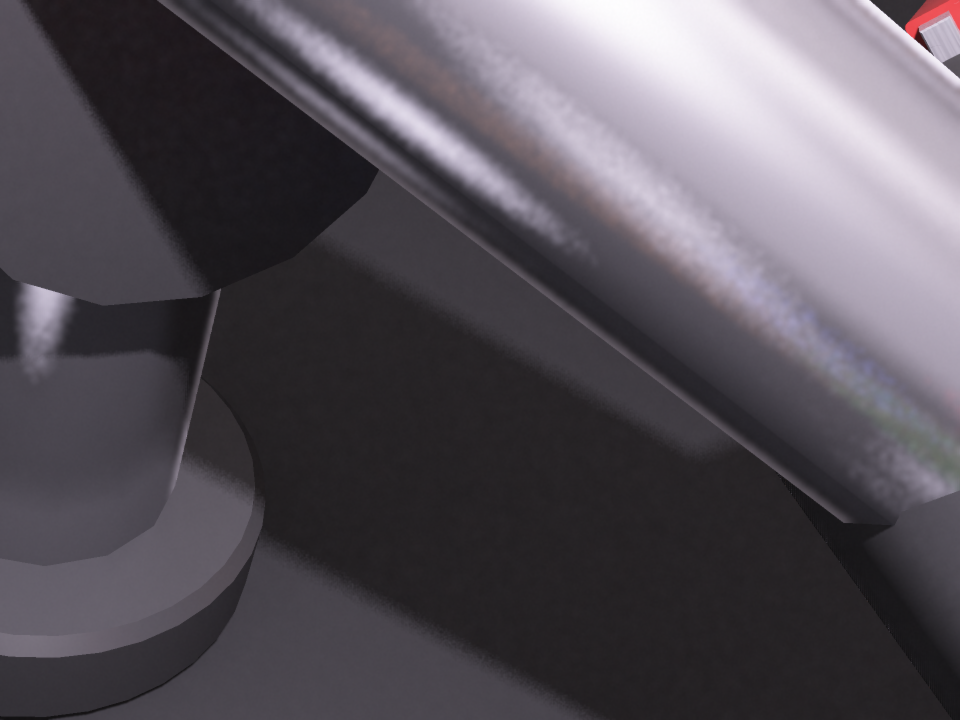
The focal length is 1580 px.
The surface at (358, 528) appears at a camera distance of 52.0cm.
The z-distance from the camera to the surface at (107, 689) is 43.4cm.
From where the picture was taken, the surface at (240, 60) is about 27.3cm away.
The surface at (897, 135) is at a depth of 26.2cm.
